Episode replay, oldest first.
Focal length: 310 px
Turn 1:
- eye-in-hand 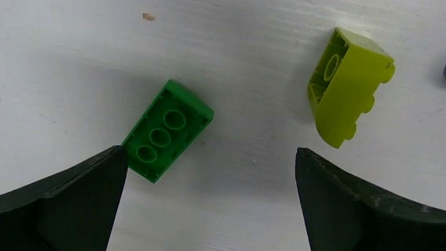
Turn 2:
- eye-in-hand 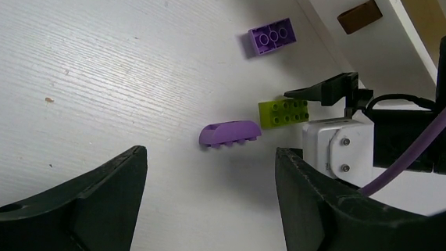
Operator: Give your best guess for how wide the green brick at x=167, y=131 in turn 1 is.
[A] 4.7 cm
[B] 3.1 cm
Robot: [B]
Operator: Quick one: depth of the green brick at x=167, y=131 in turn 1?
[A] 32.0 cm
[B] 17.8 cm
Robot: [B]
